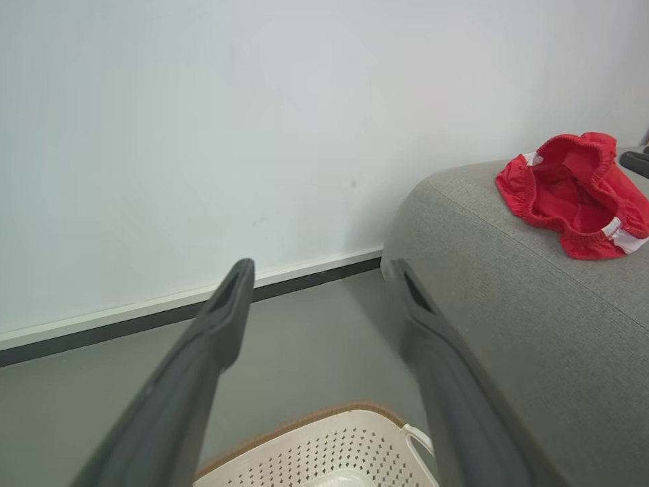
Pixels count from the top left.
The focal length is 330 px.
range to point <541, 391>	40.1 cm.
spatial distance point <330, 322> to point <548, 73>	76.4 cm.
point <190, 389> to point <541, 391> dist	48.1 cm.
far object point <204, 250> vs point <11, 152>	Point <204, 250>.
